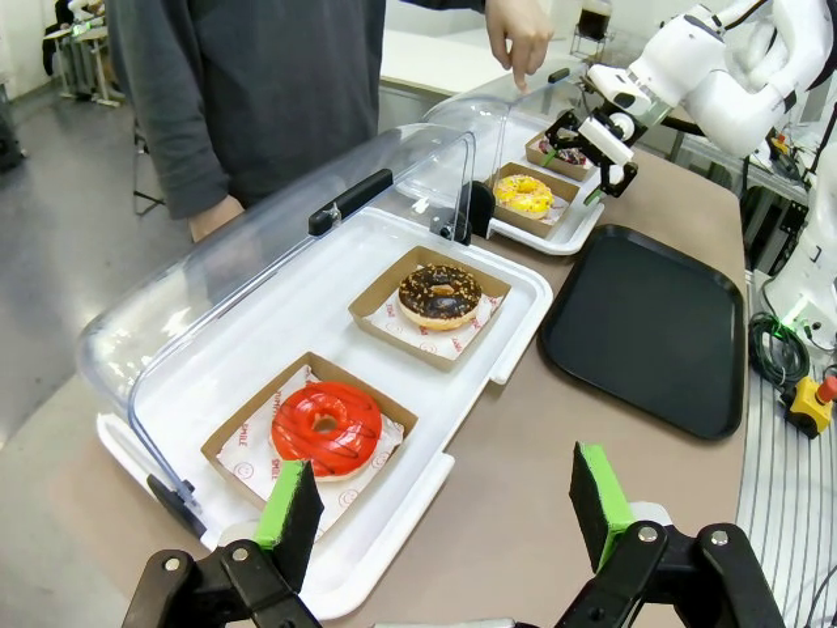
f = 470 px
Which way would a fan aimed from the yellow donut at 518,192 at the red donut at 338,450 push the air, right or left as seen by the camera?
left
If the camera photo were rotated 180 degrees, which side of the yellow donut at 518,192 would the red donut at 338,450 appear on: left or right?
right
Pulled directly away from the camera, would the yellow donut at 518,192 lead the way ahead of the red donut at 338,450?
yes
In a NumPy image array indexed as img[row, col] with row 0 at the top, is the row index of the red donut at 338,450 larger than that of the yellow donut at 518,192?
yes
